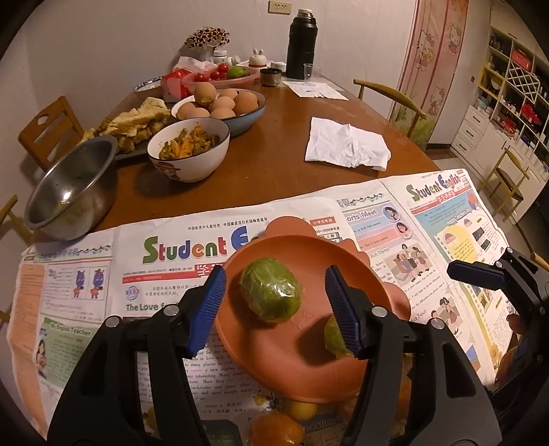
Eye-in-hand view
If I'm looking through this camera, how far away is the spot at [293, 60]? The spot at [293, 60] lies at roughly 60.4 cm from the camera.
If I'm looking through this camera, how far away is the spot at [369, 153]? The spot at [369, 153] lies at roughly 32.7 cm from the camera.
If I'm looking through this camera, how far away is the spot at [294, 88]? The spot at [294, 88] lies at roughly 56.3 cm from the camera.
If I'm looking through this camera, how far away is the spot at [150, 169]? The spot at [150, 169] lies at roughly 29.0 cm from the camera.
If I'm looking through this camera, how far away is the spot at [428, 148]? The spot at [428, 148] lies at roughly 193.9 cm from the camera.
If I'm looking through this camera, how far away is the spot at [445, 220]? The spot at [445, 220] lies at roughly 25.1 cm from the camera.
